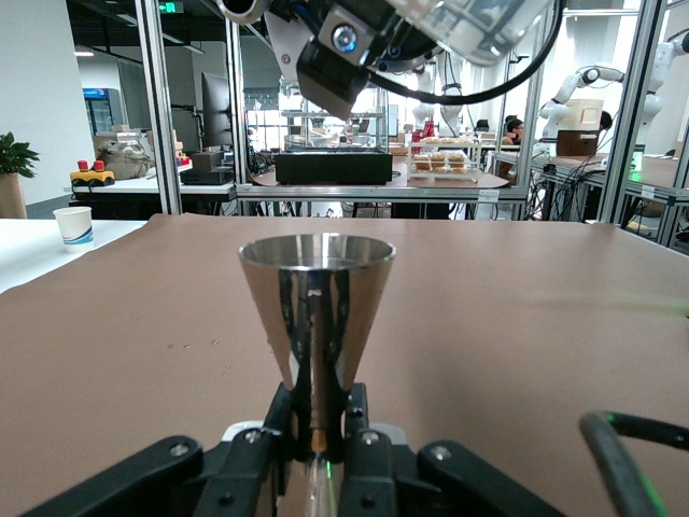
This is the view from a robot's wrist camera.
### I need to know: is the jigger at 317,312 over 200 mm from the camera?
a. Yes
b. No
b

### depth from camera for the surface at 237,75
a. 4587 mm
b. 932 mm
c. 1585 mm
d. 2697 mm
c

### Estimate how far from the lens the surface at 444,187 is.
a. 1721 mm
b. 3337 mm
a

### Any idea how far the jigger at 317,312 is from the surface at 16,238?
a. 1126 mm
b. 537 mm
a

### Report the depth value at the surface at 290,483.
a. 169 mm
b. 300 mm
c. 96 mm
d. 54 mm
b

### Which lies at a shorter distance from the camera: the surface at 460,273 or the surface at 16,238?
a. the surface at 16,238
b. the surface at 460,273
b

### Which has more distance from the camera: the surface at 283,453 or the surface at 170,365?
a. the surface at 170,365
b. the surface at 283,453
a

